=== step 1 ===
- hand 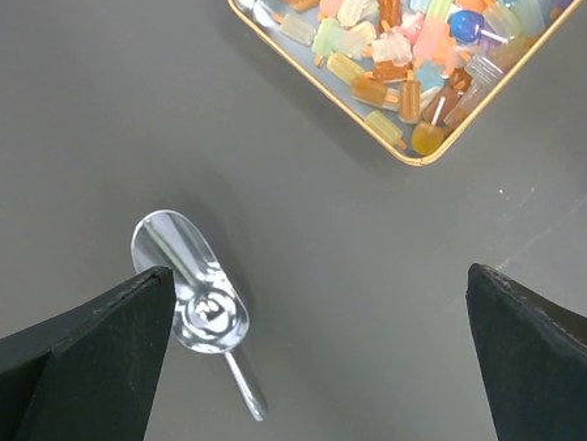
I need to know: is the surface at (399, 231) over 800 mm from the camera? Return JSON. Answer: {"estimate": false}
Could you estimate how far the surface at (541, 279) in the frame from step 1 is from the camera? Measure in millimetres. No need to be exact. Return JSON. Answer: {"estimate_mm": 356}
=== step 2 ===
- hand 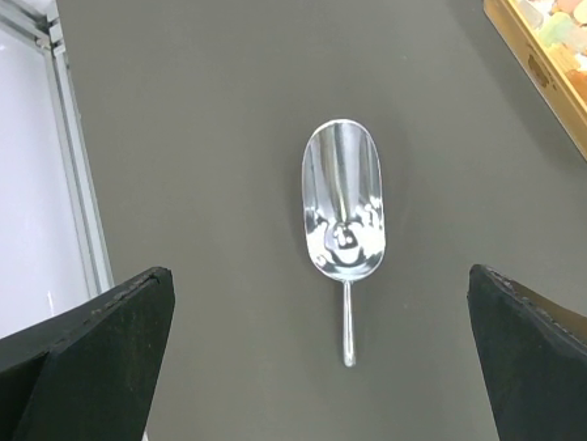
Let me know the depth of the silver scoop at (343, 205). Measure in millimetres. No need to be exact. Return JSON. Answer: {"estimate_mm": 376}
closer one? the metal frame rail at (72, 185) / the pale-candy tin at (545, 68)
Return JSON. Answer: {"estimate": "pale-candy tin"}
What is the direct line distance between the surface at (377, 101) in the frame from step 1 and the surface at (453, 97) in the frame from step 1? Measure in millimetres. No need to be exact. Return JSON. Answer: {"estimate_mm": 53}
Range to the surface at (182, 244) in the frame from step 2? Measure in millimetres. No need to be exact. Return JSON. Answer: {"estimate_mm": 465}
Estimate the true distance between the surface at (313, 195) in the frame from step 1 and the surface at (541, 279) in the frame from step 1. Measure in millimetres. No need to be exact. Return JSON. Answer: {"estimate_mm": 176}
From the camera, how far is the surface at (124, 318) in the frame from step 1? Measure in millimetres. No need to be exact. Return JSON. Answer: {"estimate_mm": 115}
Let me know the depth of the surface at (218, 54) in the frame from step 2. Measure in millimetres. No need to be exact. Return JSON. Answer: {"estimate_mm": 485}
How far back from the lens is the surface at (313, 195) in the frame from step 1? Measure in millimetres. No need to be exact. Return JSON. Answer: {"estimate_mm": 392}
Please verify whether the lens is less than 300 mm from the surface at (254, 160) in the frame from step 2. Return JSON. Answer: {"estimate": false}
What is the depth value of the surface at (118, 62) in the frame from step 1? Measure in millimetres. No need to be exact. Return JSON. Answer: {"estimate_mm": 423}
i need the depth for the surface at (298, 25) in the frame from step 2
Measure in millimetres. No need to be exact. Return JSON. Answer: {"estimate_mm": 459}
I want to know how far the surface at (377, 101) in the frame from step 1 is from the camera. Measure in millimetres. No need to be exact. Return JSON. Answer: {"estimate_mm": 363}
